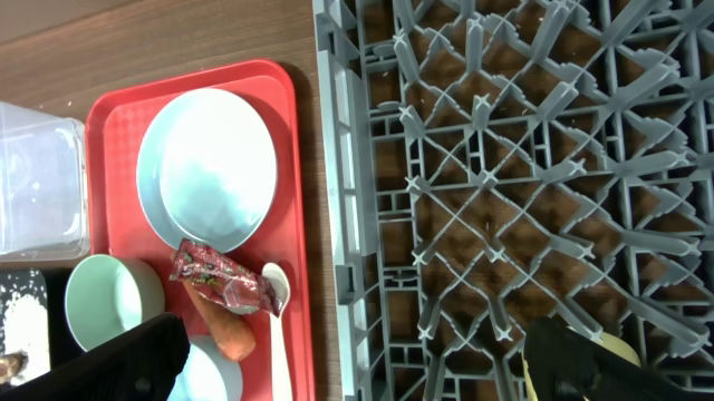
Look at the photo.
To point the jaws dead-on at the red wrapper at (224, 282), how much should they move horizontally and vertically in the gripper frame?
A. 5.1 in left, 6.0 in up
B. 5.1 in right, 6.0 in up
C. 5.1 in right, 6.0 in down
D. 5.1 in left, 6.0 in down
D
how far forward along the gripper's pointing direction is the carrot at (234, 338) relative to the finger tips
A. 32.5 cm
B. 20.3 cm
B
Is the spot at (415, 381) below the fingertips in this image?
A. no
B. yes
B
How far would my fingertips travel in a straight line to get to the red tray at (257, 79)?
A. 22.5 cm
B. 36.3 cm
B
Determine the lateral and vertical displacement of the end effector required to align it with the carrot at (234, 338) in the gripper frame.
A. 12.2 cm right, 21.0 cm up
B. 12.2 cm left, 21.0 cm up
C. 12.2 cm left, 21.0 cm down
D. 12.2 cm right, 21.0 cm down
C
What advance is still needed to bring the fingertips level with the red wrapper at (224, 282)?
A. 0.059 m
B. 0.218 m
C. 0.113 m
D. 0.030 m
B
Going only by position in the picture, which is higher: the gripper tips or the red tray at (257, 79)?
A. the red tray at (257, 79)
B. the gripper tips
A
